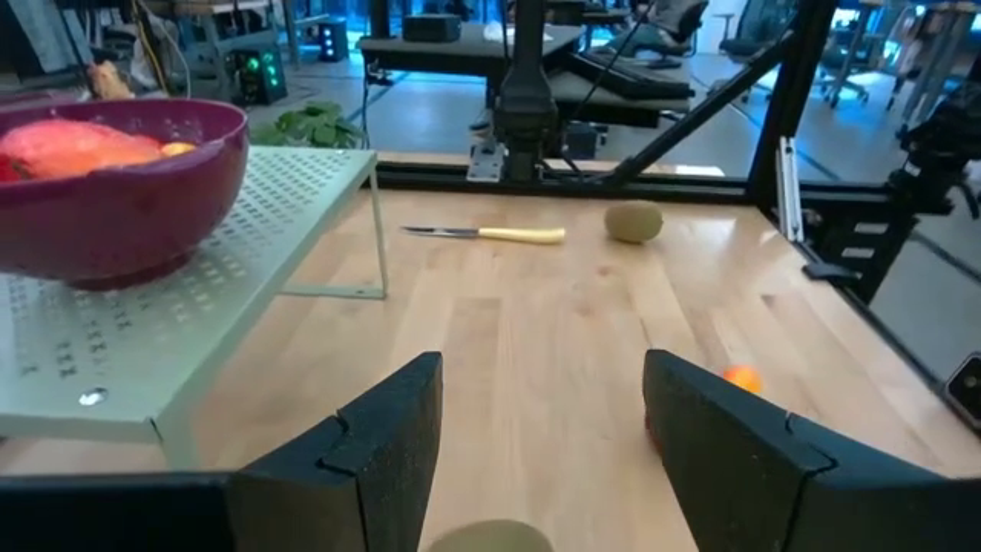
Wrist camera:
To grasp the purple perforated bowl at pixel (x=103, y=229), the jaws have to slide left.
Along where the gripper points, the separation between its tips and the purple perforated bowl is 0.10 m.
